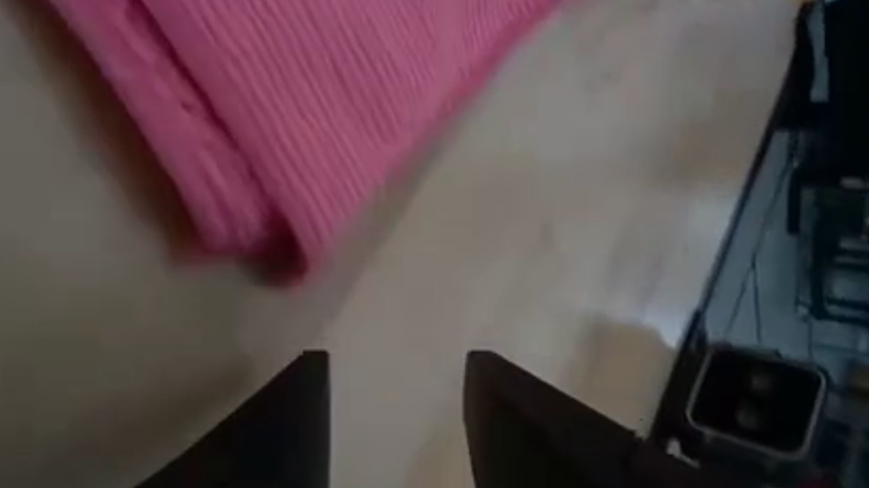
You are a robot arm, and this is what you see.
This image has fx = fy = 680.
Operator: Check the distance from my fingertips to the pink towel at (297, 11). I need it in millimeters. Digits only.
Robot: 60
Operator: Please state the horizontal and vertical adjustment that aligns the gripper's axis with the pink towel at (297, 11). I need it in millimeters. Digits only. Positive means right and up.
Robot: -17, 57
